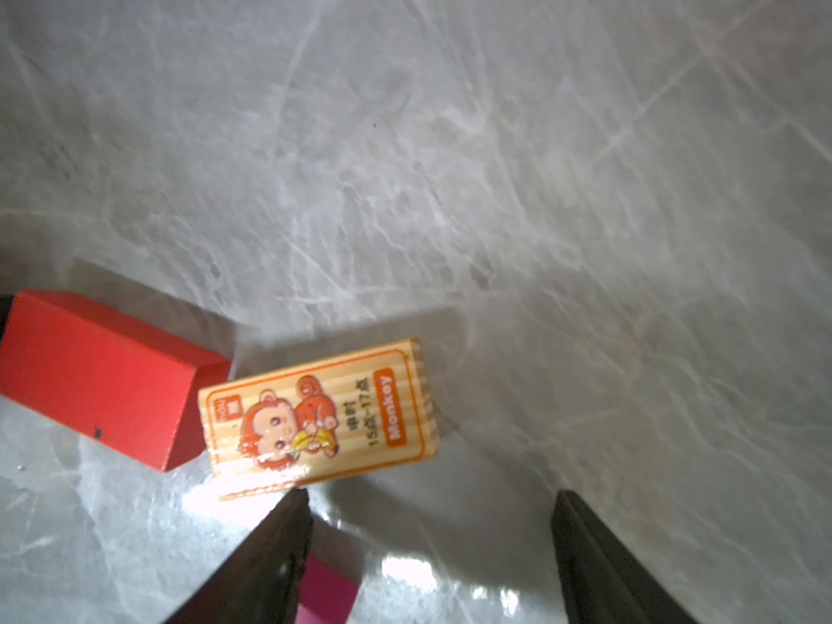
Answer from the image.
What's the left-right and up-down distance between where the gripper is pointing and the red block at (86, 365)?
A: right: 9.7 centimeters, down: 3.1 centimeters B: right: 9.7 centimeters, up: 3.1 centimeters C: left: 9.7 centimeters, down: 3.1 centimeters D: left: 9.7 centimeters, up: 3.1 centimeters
D
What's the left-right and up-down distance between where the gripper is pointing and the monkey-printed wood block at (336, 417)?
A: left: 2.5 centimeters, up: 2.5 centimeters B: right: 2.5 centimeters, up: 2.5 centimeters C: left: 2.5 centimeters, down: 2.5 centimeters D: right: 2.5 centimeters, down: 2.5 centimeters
A
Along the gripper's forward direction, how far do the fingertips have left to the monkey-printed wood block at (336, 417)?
0.7 centimeters
